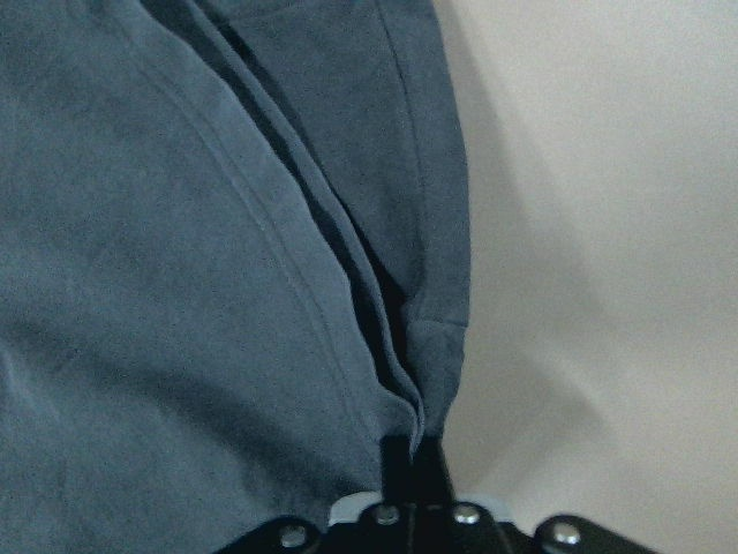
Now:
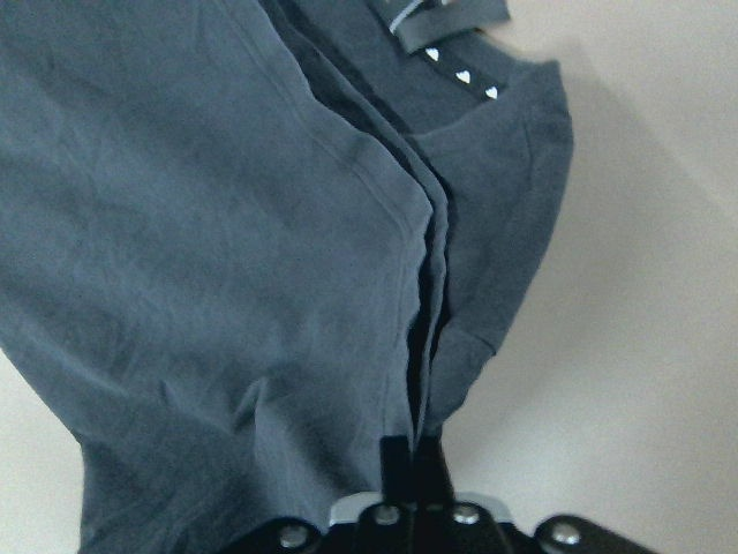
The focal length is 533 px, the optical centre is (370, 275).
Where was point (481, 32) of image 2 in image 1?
out of view
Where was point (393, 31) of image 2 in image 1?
out of view
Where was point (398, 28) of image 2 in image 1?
out of view
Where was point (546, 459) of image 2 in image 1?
hidden
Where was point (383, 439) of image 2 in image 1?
on the gripper
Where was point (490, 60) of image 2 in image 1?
out of view
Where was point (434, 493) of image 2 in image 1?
on the gripper
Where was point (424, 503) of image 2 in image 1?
on the gripper
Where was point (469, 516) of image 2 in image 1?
on the gripper
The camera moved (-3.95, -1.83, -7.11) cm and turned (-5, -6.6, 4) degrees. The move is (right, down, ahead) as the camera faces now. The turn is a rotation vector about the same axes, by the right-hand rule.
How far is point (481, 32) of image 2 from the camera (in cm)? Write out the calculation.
In image 1: out of view, so can't triangulate
Depth ≈ 24.6 cm
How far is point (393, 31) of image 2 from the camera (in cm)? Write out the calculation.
In image 1: out of view, so can't triangulate
Depth ≈ 24.0 cm
